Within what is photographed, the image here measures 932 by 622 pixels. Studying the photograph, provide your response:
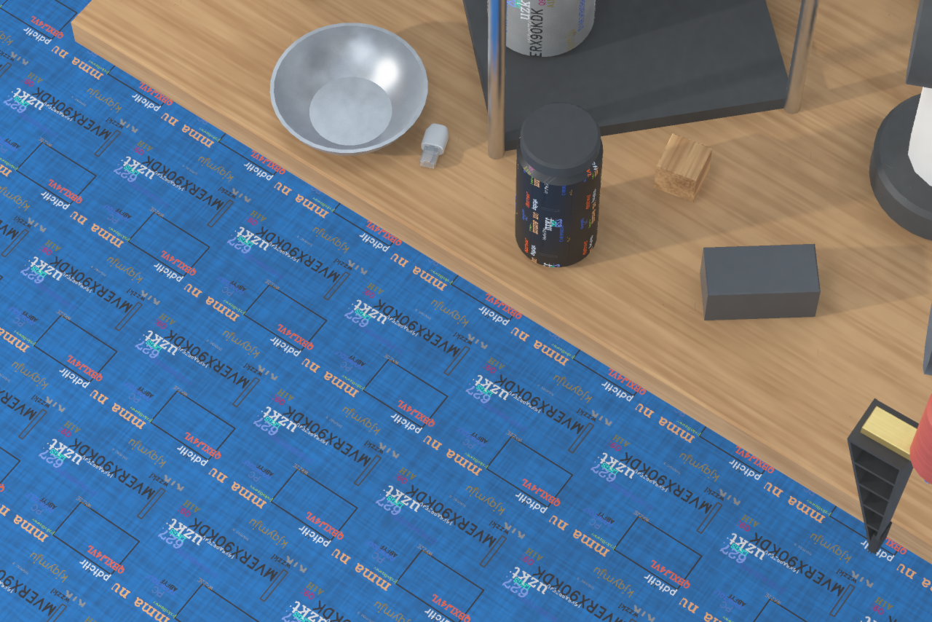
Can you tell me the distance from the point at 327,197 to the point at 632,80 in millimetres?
1005

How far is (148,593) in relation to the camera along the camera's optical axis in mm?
2817

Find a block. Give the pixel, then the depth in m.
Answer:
(682, 167), 2.037 m

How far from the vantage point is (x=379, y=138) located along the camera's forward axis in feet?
6.829

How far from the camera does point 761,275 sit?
198.1 centimetres

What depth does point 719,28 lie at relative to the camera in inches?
83.63

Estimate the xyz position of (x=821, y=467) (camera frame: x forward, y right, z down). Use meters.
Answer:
(1.946, 0.257, 0.114)

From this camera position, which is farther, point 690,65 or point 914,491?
point 690,65

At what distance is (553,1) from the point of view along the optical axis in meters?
2.043

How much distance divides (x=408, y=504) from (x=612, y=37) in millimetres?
876

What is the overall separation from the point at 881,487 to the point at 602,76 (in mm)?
693

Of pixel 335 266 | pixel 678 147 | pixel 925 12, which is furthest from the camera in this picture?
pixel 335 266

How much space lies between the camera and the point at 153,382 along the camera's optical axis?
2943 mm

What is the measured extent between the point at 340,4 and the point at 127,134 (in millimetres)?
995

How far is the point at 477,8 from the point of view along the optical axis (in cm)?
213.5

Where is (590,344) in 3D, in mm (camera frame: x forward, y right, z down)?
(2011, 93, 25)

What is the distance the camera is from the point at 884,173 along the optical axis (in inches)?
79.96

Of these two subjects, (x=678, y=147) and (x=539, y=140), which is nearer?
(x=539, y=140)
